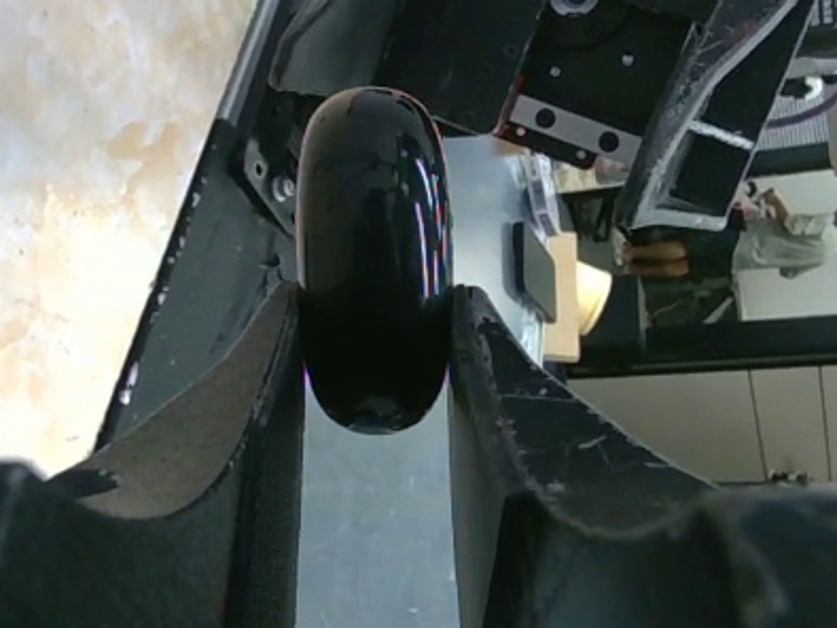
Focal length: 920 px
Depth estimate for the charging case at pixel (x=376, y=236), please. 12.9 centimetres
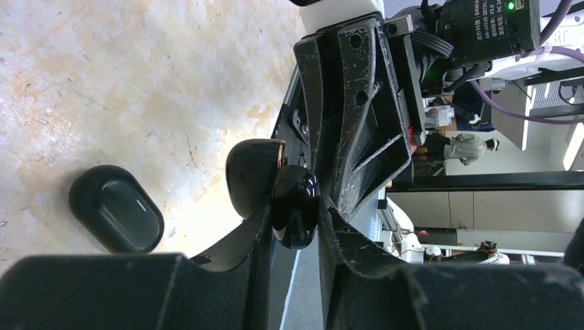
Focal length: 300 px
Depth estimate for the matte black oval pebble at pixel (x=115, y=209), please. 17.6 centimetres
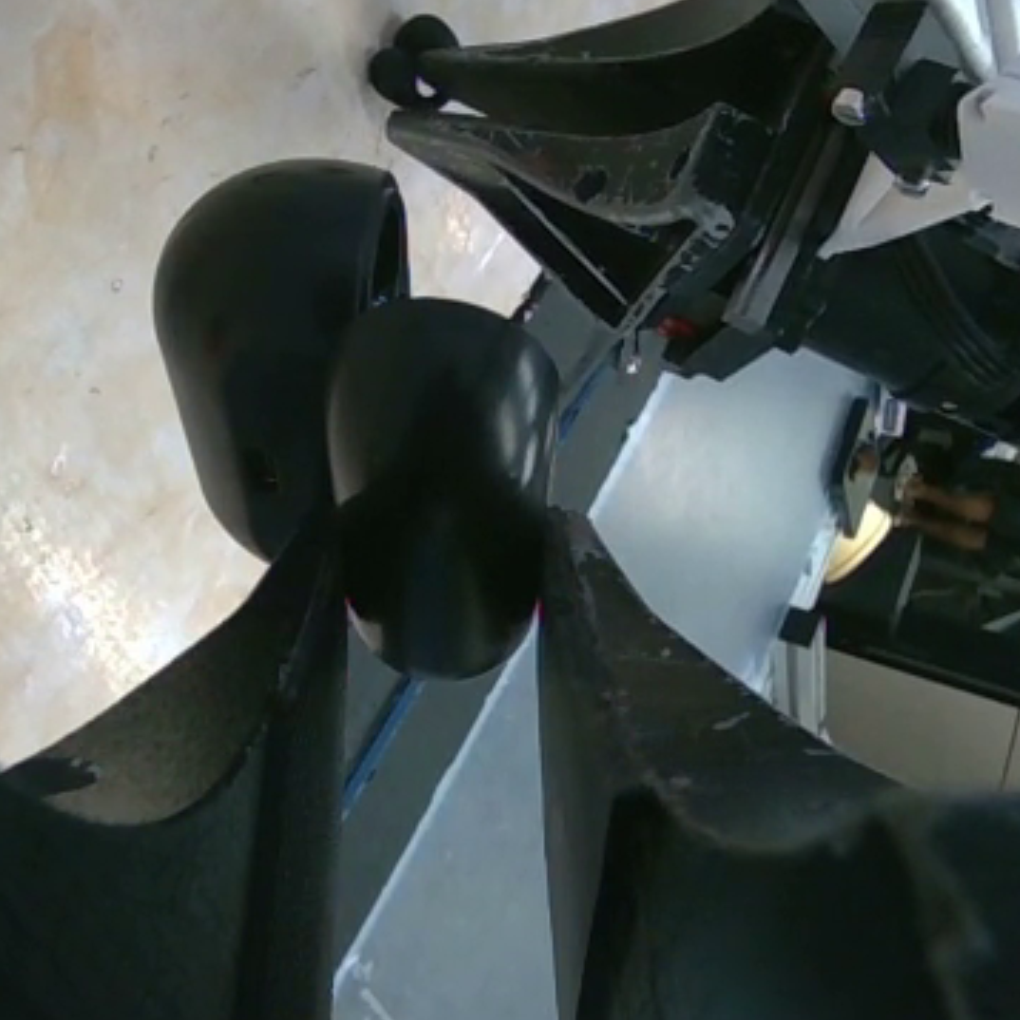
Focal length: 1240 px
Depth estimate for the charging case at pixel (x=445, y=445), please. 11.6 centimetres
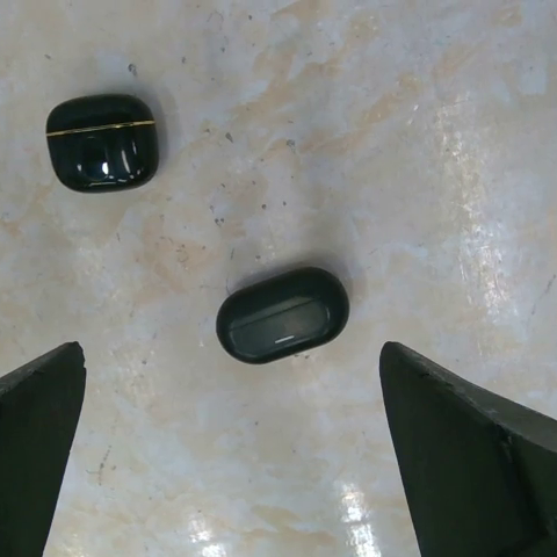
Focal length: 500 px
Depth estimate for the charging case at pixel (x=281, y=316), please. 23.8 centimetres
